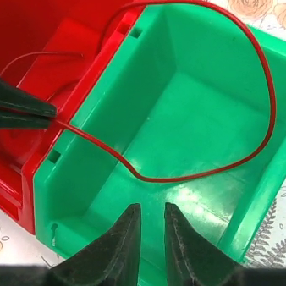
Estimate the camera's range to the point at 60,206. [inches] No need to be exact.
8 in
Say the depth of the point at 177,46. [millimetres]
241 mm
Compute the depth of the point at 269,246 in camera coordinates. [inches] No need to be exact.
9 in
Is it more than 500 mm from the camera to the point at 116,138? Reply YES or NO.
NO
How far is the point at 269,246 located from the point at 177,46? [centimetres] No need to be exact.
16 cm
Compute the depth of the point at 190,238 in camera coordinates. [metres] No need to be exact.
0.10 m
